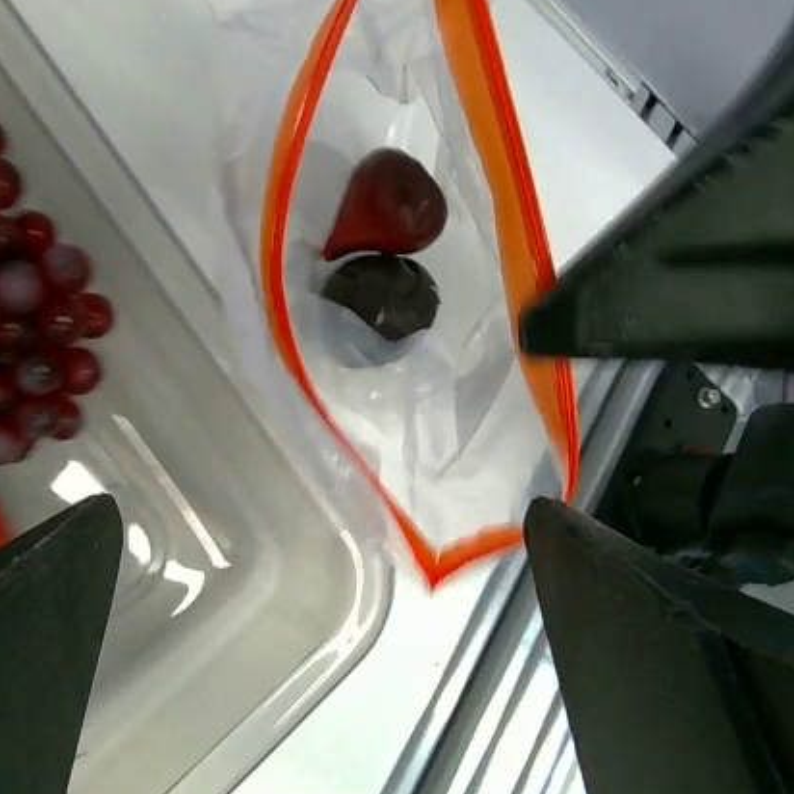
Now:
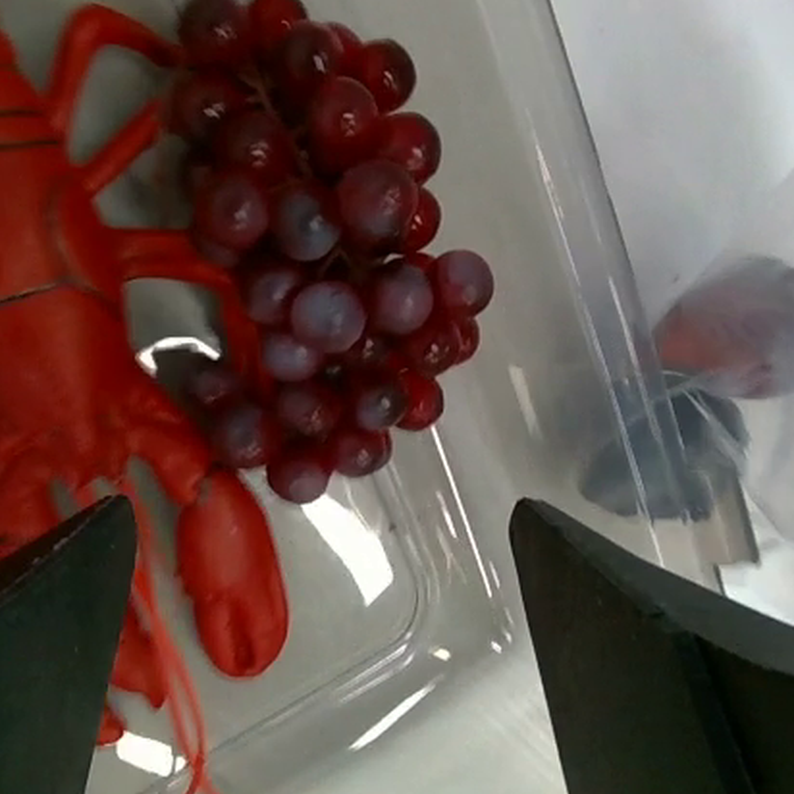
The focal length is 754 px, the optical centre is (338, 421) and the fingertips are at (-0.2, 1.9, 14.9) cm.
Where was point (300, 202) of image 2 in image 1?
out of view
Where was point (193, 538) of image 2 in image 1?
out of view
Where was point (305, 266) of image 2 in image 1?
out of view
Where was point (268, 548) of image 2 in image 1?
out of view
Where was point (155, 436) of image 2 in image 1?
out of view
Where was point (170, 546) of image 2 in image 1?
out of view
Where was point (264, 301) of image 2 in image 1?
out of view
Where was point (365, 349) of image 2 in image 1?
[7, 331]
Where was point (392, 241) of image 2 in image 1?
[6, 249]
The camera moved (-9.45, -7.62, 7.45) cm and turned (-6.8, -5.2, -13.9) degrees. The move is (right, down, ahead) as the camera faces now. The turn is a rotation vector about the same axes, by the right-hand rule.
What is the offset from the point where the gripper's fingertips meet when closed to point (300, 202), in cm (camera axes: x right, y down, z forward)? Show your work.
Match in image 1: out of view, so can't triangulate
Depth ≈ 19.7 cm
Right of the camera = (x - centre x) · depth / focal length = (300 - 338) · 19.7 / 754 = -1.0 cm
Down from the camera = (y - centre y) · depth / focal length = (202 - 421) · 19.7 / 754 = -5.7 cm
Offset = (right, down, depth) - fingertips = (-1.0, -5.7, 19.7) - (-0.2, 1.9, 14.9) = (-0.8, -7.6, 4.8) cm
Would the fingertips close on that exact spot? no
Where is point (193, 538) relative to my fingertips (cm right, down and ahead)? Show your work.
Match in image 1: out of view, so can't triangulate
Depth ≈ 23.8 cm
Right of the camera = (x - centre x) · depth / focal length = (193 - 338) · 23.8 / 754 = -4.6 cm
Down from the camera = (y - centre y) · depth / focal length = (538 - 421) · 23.8 / 754 = 3.7 cm
Offset = (right, down, depth) - fingertips = (-4.6, 3.7, 23.8) - (-0.2, 1.9, 14.9) = (-4.4, 1.8, 8.9) cm
Would the fingertips close on that exact spot? no
